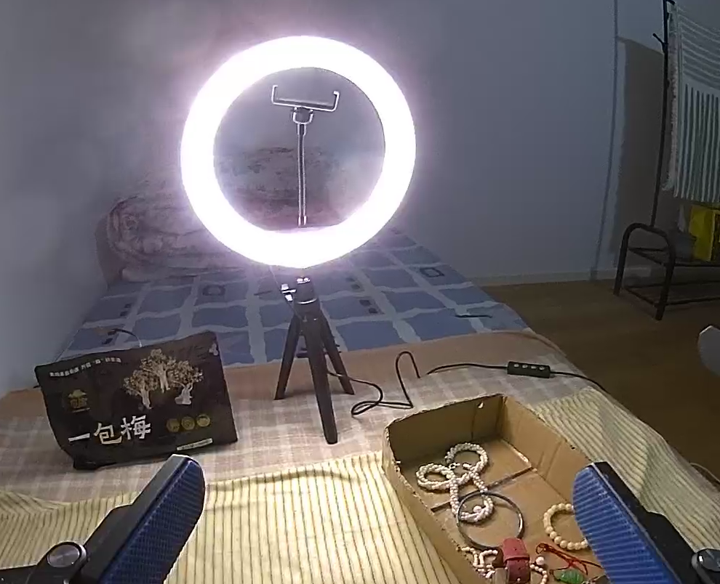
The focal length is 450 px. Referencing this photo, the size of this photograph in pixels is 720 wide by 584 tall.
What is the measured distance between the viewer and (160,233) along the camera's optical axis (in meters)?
1.16

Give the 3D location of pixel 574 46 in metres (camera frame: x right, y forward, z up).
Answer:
(1.002, 1.759, 1.219)

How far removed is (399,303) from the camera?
1.02m

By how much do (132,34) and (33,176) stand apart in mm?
970

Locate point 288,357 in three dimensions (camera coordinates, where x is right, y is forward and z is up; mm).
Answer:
(-97, 599, -88)

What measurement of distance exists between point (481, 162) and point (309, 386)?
154.1 centimetres

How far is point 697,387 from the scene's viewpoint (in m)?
1.18

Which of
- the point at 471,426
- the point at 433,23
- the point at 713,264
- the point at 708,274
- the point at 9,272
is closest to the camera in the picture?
the point at 471,426

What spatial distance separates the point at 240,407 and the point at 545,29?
2.05 meters

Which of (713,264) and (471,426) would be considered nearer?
(471,426)

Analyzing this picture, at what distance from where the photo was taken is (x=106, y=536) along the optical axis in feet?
0.22

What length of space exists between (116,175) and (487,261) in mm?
1608

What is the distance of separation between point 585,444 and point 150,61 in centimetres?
179.5

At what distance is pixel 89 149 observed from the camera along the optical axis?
3.452ft

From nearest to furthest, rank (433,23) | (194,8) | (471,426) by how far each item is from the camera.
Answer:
(471,426), (194,8), (433,23)

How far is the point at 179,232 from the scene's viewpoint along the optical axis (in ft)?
3.88

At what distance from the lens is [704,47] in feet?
4.71

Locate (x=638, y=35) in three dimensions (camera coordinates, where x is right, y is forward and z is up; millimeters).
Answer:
(1452, 1777, 1433)

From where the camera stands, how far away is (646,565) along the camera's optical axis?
61 mm

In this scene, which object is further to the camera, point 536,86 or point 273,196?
point 536,86

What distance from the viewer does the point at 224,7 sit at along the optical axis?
1426 mm

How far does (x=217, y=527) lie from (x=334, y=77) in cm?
48.8

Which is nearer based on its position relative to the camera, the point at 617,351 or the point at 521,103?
the point at 617,351
